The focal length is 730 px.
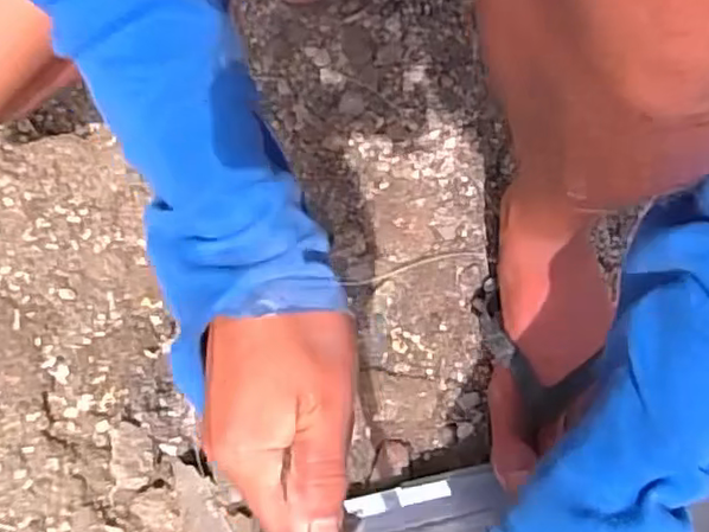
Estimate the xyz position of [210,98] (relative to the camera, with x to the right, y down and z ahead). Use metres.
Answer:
(-0.059, -0.070, 0.323)

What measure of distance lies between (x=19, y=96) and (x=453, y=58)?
36.6 centimetres

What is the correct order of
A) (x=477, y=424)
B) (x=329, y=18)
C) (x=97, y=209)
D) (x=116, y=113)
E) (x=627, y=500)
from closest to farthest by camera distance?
1. (x=627, y=500)
2. (x=116, y=113)
3. (x=477, y=424)
4. (x=97, y=209)
5. (x=329, y=18)

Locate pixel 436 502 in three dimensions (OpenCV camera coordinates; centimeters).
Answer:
(6.0, 17.0, 50.3)

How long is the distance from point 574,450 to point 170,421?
0.334m

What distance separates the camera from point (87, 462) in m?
0.570

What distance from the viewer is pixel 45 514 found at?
55.1 centimetres

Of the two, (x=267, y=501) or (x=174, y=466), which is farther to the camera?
(x=174, y=466)

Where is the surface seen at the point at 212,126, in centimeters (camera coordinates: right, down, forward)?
(-5.8, -5.8, 32.2)

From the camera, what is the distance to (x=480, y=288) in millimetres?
565

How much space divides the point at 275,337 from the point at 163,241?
0.073 metres

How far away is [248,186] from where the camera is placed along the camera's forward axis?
1.049 ft

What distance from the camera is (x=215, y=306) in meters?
0.313

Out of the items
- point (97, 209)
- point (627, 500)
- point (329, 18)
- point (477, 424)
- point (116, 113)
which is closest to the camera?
point (627, 500)

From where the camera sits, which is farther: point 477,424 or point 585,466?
point 477,424

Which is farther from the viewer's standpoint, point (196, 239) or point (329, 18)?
point (329, 18)

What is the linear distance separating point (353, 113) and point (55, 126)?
1.016 ft

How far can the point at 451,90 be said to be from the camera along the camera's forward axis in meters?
0.668

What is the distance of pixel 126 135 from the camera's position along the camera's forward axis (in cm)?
34.4

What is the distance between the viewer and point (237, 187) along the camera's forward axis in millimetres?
319

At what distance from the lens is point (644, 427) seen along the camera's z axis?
29.0 cm

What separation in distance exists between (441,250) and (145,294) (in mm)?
254

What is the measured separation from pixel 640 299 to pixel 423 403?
268 millimetres
